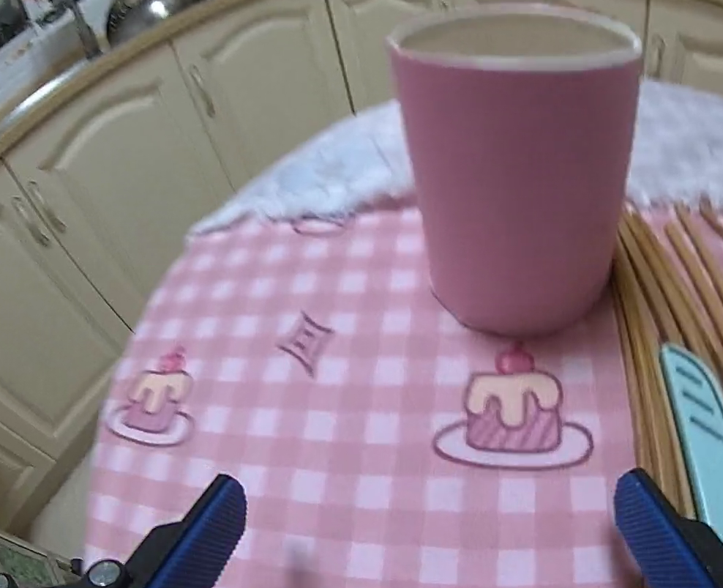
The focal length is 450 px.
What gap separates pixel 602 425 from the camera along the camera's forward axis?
137mm

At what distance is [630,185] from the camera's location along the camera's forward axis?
0.210 meters

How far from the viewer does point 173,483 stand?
16.3cm

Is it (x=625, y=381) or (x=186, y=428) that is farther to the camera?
(x=186, y=428)

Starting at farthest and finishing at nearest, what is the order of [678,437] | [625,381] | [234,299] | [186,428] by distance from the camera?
1. [234,299]
2. [186,428]
3. [625,381]
4. [678,437]

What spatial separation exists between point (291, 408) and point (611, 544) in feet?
0.421

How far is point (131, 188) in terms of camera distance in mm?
924

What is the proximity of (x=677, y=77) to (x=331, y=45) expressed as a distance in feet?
2.911

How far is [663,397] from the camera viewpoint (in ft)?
0.433

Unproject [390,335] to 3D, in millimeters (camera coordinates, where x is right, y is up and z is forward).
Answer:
(12, -17, 187)

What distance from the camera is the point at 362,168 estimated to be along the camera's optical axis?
0.280 metres

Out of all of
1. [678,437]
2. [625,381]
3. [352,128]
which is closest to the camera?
[678,437]

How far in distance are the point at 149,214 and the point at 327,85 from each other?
595 mm

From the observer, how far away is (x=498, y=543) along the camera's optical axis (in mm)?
120

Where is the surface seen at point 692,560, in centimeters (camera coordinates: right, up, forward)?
(6.3, -5.0, 5.8)

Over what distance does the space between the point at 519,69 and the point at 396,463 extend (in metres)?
0.129

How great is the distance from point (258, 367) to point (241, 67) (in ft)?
3.351

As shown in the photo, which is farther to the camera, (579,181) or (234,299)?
(234,299)

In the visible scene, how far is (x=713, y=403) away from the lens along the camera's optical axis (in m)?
0.119

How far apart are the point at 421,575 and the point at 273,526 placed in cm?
5.5

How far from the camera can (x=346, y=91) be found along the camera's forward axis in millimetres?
1245

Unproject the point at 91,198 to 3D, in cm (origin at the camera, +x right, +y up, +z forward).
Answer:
(-60.6, 22.7, 85.9)
